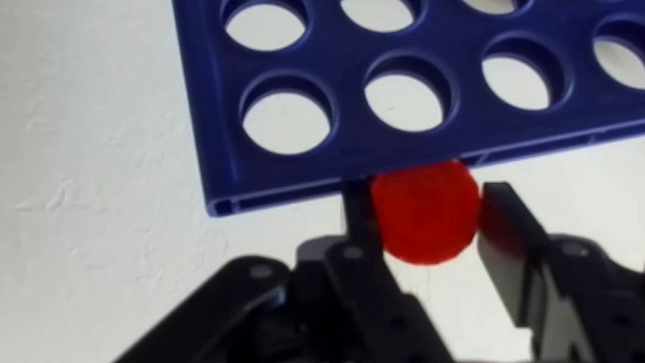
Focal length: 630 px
Let me know the depth of the red token seen at (425, 229).
=> 6.3 in
Quick one: depth of the point at (196, 334)?
=> 4.0 in
What's the camera depth reading for the point at (487, 36)?
=> 7.1 in
Depth reading at the point at (200, 217)?
=> 11.7 in
Compute the norm of the vector from the point at (196, 334) to the red token seen at (425, 229).
=> 3.0 in
